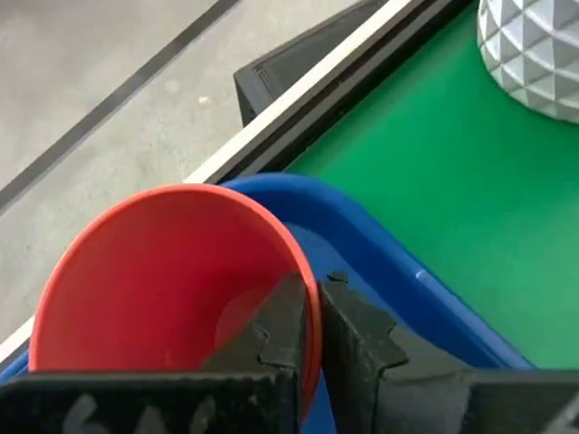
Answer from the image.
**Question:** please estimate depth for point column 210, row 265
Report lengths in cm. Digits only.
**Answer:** 14.2

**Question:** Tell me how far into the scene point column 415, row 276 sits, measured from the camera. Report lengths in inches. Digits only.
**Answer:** 7.1

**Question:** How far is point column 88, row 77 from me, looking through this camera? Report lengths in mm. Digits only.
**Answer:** 1600

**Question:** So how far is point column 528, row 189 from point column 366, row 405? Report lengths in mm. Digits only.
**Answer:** 186

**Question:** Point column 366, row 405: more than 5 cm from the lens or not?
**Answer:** Yep.

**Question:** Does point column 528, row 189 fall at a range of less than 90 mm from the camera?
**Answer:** Nope.

